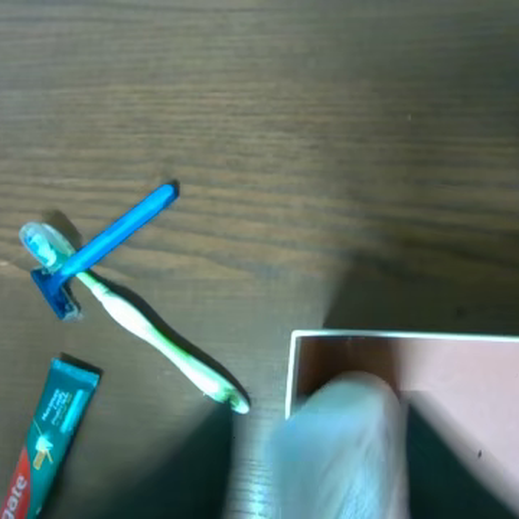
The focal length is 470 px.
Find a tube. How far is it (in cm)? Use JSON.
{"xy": [74, 379], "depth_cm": 30.2}
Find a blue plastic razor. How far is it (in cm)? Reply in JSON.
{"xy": [51, 281], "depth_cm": 30.7}
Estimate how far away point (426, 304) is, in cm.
28.4
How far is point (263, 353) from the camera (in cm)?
29.5
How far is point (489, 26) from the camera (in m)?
0.305
